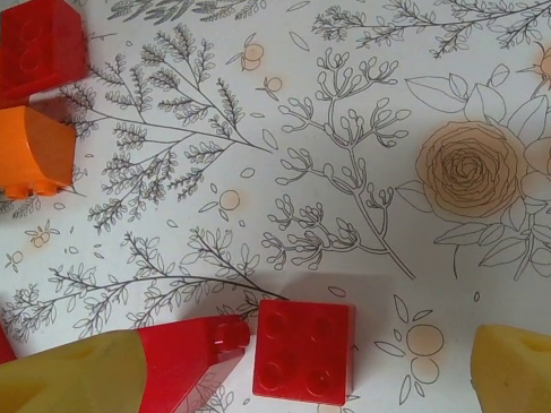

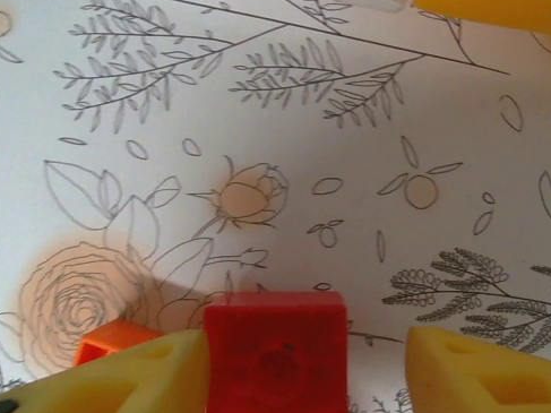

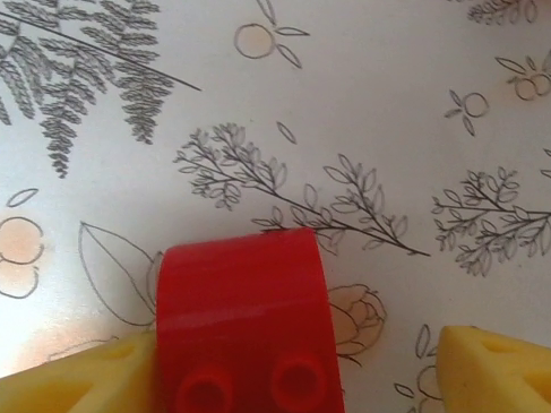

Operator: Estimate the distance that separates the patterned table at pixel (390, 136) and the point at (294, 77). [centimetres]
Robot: 2.5
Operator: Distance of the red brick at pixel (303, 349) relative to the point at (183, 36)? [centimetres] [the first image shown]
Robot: 15.6
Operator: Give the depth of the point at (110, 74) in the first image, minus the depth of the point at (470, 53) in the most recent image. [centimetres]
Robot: 12.6
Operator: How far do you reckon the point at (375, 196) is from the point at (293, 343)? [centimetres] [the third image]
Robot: 3.8
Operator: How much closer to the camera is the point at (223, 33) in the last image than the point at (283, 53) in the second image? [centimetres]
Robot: 2.8
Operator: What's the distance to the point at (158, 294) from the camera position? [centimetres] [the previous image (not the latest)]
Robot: 12.5
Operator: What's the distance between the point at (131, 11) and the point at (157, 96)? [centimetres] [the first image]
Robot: 5.4
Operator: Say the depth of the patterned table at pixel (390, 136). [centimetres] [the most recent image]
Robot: 9.8
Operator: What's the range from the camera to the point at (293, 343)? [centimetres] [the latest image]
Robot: 7.7
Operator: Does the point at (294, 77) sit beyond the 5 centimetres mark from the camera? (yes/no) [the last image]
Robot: yes
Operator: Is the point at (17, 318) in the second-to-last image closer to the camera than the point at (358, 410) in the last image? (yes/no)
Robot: no
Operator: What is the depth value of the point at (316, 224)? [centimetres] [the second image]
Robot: 12.2
